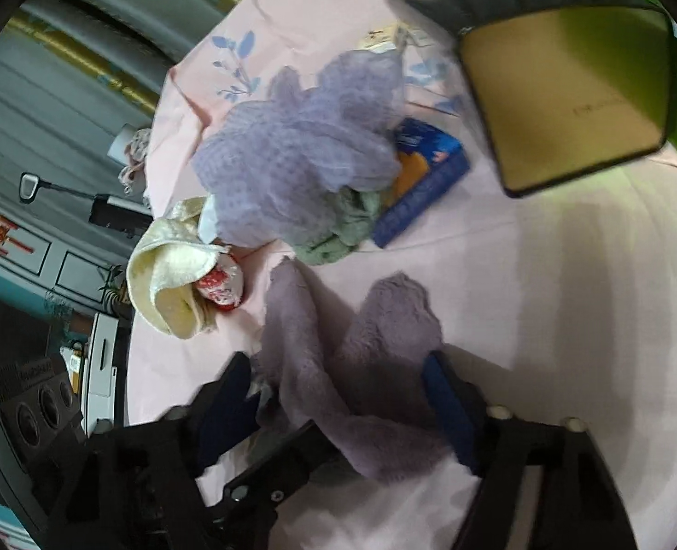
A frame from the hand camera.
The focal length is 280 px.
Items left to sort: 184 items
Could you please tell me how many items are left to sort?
184 items
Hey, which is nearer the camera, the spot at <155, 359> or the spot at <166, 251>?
The spot at <166, 251>
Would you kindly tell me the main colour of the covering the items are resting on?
The covering is mainly pale pink.
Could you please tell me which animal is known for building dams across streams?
Beavers are known for building dams across streams.
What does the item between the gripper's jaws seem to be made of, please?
Soft, fluffy fabric
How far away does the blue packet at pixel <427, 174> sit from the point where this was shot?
Around 13.0 centimeters
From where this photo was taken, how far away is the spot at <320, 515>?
Around 10.9 centimeters
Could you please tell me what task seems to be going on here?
Picking up or handling a cloth
